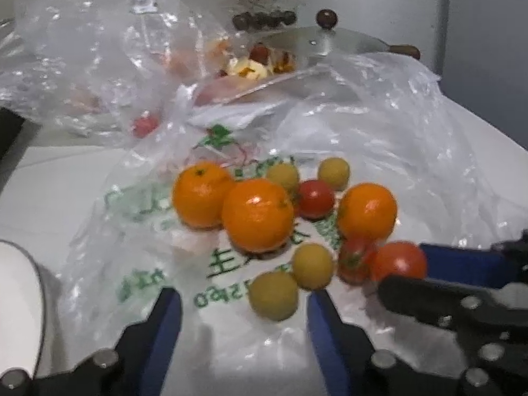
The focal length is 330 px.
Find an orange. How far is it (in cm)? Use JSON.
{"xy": [257, 207], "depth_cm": 18.2}
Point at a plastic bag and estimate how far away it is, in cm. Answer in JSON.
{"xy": [98, 47], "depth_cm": 27.5}
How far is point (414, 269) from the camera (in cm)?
13.6
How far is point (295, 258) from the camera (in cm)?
17.6
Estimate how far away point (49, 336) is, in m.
0.139
